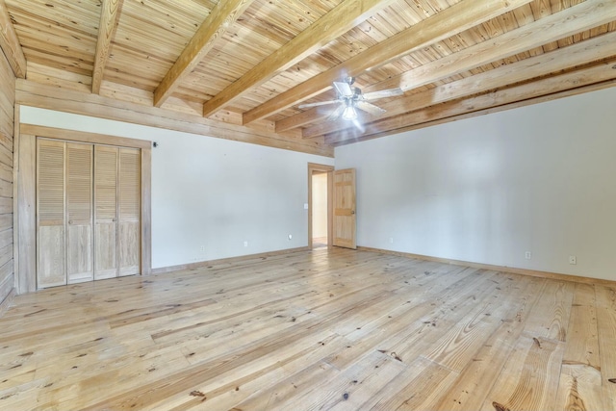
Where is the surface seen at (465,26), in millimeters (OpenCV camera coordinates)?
(1419, -1615, 2352)

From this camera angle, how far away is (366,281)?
3895mm

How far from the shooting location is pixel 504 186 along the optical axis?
4512mm

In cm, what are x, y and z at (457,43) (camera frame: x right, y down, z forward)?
(174, -188, 303)

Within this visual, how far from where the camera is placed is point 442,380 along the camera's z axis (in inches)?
67.7

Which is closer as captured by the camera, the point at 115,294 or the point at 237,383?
the point at 237,383

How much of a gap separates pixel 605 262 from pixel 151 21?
21.2ft

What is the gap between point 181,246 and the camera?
4.60 m

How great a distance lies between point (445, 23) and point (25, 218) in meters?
5.40

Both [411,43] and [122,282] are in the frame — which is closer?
[411,43]

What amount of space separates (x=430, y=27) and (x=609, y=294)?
4012mm

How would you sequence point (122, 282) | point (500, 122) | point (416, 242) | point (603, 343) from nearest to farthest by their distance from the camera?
point (603, 343) → point (122, 282) → point (500, 122) → point (416, 242)

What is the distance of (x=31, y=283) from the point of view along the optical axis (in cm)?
344

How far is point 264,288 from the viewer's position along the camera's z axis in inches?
142

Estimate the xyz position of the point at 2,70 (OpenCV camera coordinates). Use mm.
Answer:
(-3269, -1442, 2789)

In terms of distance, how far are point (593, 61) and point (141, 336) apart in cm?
592

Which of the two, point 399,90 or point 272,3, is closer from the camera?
point 272,3

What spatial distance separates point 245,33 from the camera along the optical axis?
2.79 metres

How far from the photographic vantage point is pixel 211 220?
493 centimetres

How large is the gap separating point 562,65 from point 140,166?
602cm

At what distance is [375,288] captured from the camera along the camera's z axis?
3.58 m

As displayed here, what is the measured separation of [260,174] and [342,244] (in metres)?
2.86

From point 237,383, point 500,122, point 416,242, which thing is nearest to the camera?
point 237,383
